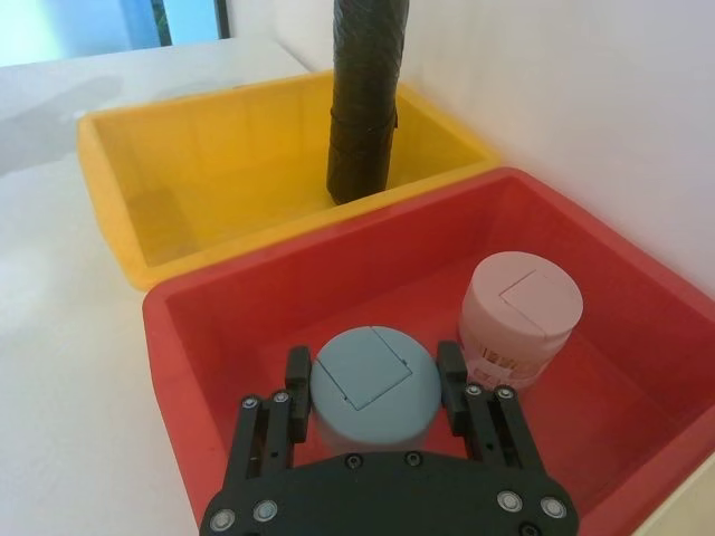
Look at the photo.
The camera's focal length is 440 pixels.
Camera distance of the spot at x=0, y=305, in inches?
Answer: 10.7 in.
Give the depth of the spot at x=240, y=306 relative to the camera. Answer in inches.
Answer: 8.8 in.
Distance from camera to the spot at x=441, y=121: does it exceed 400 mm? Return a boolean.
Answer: False
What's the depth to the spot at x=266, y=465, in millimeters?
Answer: 127 mm.
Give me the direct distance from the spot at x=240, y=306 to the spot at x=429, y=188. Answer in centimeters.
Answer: 12.5 cm.
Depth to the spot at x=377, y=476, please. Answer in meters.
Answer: 0.108 m.
